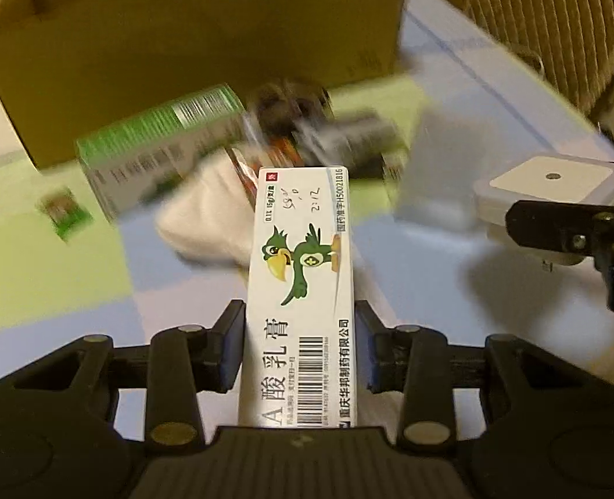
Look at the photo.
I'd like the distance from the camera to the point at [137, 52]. Approximately 261 mm
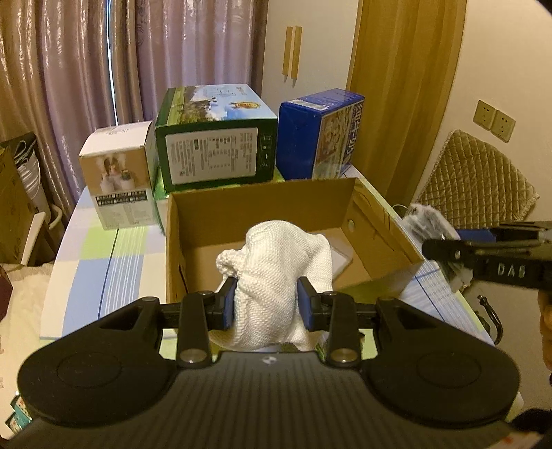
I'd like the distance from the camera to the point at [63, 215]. Approximately 1273 mm
